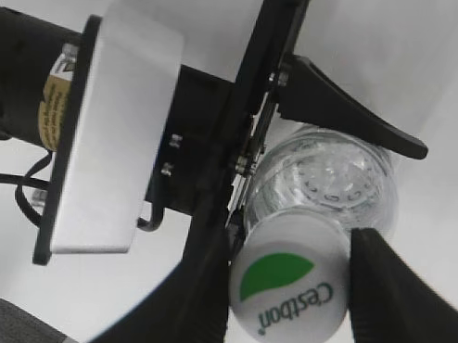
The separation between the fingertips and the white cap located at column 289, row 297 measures 15 millimetres.
